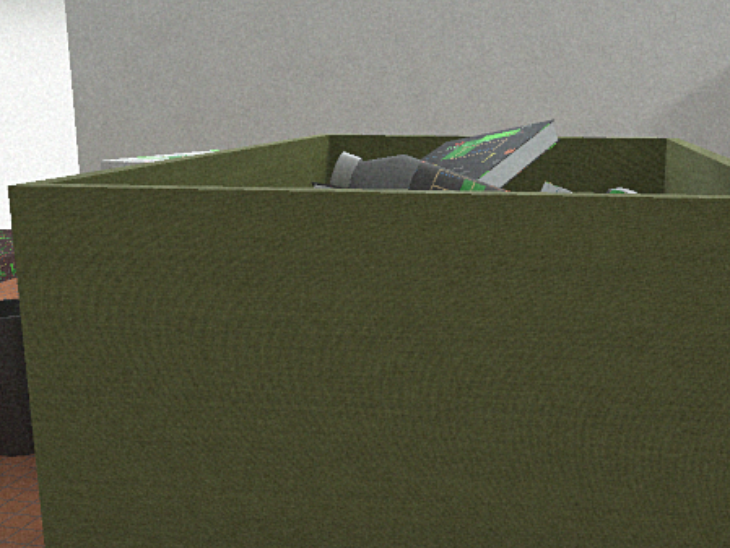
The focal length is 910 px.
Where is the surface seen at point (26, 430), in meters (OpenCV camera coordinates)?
(-0.249, 0.116, 0.703)

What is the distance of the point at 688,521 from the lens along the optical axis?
0.436 m

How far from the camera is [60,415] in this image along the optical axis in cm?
49.8

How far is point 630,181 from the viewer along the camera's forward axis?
3.198 ft

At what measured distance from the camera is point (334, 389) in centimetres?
46.3

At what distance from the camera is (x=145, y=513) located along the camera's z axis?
499mm

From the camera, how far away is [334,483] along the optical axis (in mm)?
473

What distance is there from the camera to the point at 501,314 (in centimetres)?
43.7

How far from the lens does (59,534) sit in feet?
1.683

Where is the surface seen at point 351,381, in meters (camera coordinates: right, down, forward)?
(-0.006, 0.054, 0.460)

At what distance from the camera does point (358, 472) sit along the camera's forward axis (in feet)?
1.538

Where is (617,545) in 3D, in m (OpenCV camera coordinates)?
(0.127, 0.138, 0.447)
